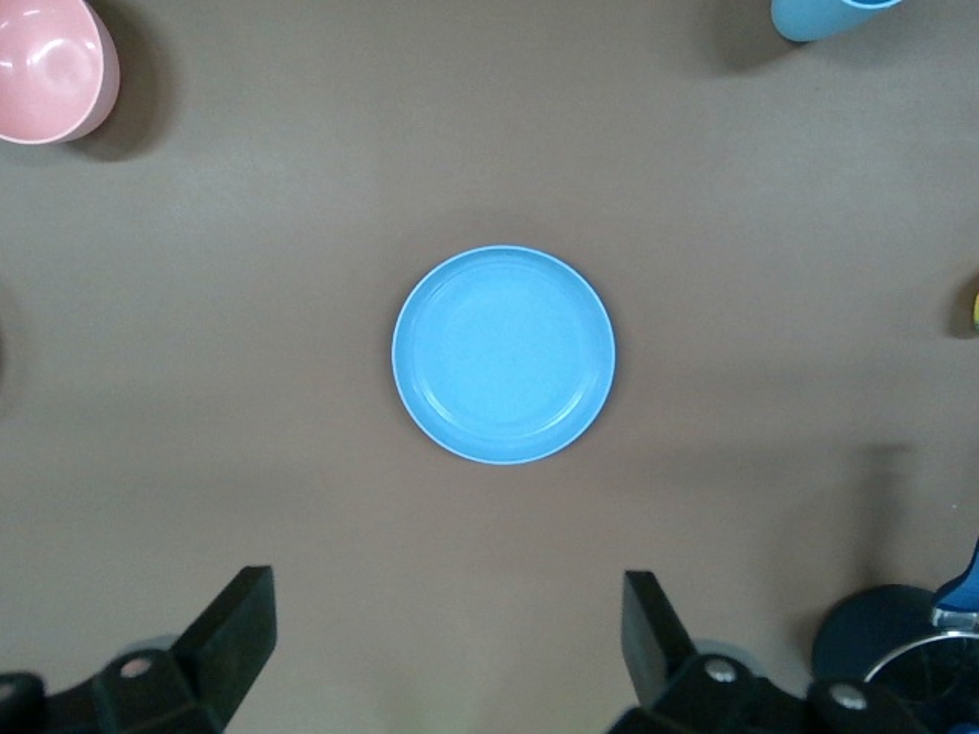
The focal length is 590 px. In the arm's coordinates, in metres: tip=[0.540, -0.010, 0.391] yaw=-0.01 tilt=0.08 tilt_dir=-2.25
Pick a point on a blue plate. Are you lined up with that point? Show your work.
Blue plate: pixel (504, 357)
Going straight down, the gripper lands at: (496, 360)
Error right in the picture ≈ 0.006 m
Error up in the picture ≈ 0.004 m
Picture right, in the arm's axes = (cos(yaw), sin(yaw)) = (cos(-0.01), sin(-0.01)) = (1.000, -0.010)
Picture up, in the arm's axes = (-sin(yaw), cos(yaw)) = (0.010, 1.000)
Move = error right × picture right + error up × picture up = 0.006 × (1.000, -0.010) + 0.004 × (0.010, 1.000) = (0.006, 0.004) m
Goal = tip + move = (0.540, -0.010) + (0.006, 0.004) = (0.546, -0.006) m
Length of the move = √(0.006² + 0.004²) = 0.007 m
Lined up (within 0.02 m)? 0.007 < 0.02, so yes
